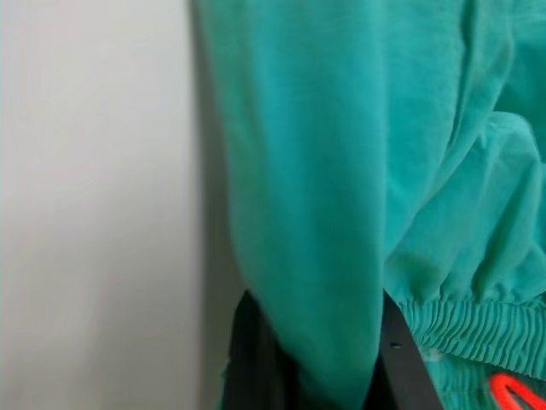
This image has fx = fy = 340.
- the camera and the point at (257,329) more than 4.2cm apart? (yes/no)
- yes
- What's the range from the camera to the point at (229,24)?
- 9.8cm
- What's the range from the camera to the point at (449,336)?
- 10.6cm
